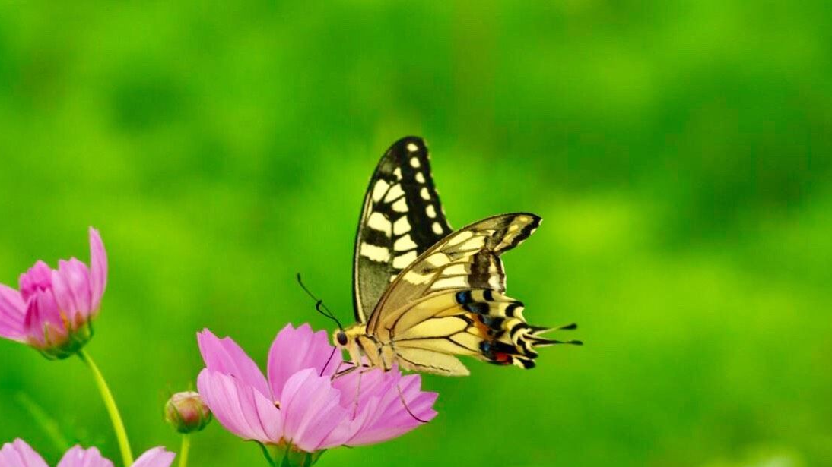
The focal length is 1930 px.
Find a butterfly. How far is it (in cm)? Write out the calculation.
Position in the image: (433, 278)
Endpoints: (376, 165), (468, 372)
Apparent span = √((468 − 376)² + (372 − 165)²) = 227 px
Real span ≈ 5.9 cm
Distance from the camera = focal length × real span / apparent span = 1930 × 5.9 / 227 = 50.2 cm
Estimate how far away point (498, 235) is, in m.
0.48
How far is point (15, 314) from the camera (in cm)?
44.0
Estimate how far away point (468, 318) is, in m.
0.50
